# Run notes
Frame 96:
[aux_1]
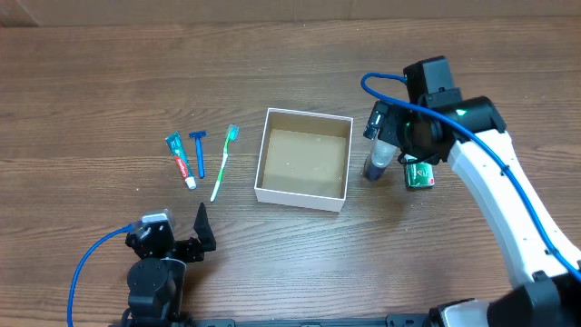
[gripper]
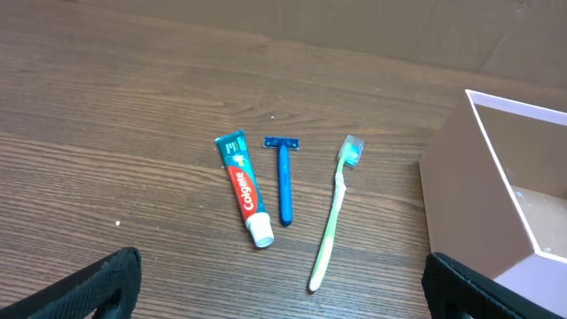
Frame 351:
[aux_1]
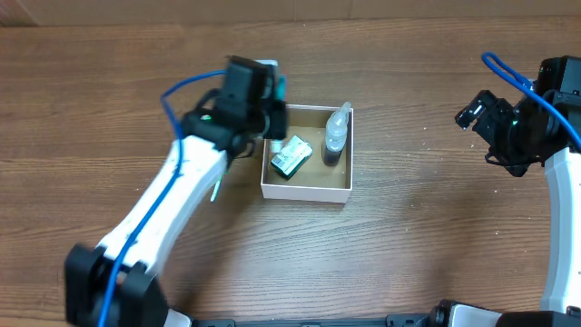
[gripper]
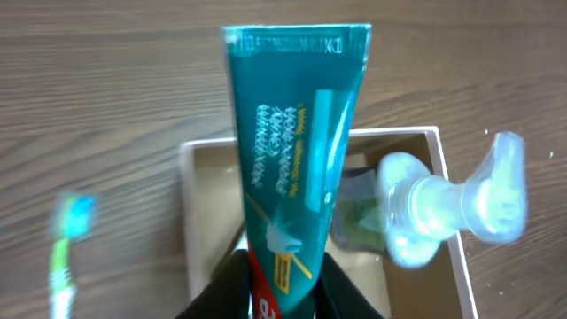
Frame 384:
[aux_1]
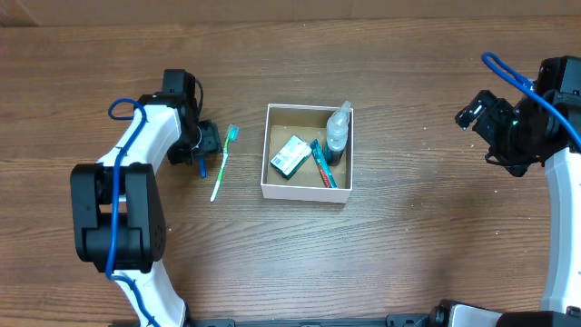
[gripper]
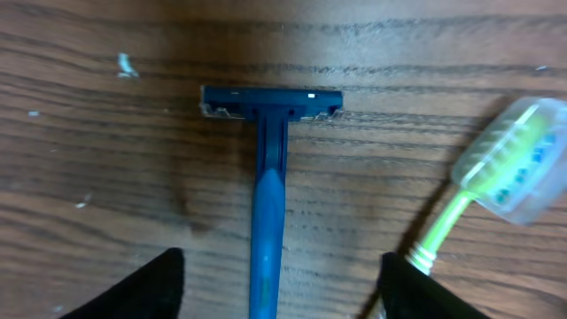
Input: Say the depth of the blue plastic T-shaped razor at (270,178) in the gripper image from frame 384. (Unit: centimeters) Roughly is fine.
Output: ~8 cm.
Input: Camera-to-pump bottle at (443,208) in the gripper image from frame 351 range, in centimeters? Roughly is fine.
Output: ~17 cm.
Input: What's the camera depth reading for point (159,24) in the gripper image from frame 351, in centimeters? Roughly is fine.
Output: ~28 cm.
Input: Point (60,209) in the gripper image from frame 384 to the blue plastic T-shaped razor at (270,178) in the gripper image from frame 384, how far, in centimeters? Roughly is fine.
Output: ~8 cm.
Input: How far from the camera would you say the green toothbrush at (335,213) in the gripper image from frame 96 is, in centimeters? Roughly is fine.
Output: ~28 cm.
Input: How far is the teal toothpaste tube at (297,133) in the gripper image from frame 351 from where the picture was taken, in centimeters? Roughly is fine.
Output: ~6 cm.
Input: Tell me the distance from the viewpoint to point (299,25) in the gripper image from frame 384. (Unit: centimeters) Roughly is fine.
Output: ~9 cm.
